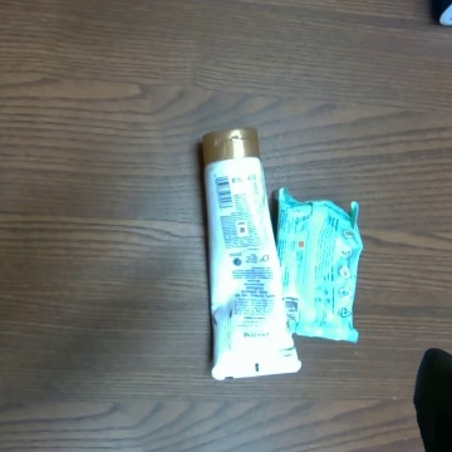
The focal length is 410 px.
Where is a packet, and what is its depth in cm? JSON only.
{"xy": [320, 245], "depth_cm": 35.6}
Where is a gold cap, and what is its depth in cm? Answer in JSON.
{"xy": [234, 143], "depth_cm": 33.1}
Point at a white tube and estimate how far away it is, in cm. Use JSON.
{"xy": [252, 343], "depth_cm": 33.9}
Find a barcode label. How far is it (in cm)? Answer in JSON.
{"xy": [222, 182], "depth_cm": 33.2}
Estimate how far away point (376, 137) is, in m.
0.39
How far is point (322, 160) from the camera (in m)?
0.39
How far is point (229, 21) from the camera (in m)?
0.38
